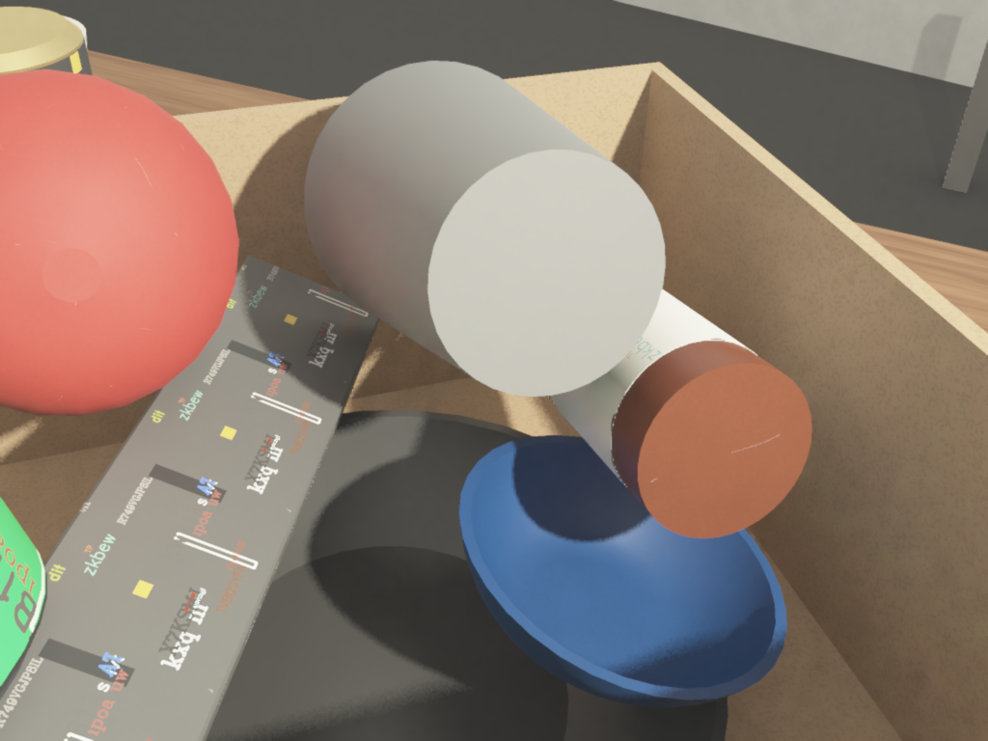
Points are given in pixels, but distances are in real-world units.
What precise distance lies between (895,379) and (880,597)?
63 mm

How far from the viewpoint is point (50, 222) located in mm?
215

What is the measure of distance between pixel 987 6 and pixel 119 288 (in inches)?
130.58

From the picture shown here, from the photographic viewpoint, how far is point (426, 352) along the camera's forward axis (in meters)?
0.396

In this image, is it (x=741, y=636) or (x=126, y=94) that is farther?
(x=741, y=636)

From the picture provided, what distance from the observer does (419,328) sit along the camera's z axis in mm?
234

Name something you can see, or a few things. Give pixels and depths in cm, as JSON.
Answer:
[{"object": "bottle", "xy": [695, 425], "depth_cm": 23.7}]

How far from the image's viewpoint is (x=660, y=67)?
35.7cm

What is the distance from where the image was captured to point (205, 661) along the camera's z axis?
0.211 meters

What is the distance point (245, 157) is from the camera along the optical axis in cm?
32.7

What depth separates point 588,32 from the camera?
3442 mm

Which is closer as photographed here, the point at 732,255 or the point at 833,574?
the point at 833,574

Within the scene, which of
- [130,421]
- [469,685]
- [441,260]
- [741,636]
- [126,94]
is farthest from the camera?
[130,421]

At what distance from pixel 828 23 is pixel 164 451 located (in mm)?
3433

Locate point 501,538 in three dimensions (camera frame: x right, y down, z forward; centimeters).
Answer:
(0.2, 4.4, 27.3)

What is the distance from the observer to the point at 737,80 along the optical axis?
314.0 centimetres

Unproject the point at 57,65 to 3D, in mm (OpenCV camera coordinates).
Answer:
(-136, -95, 327)

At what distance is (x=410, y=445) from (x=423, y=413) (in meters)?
0.011
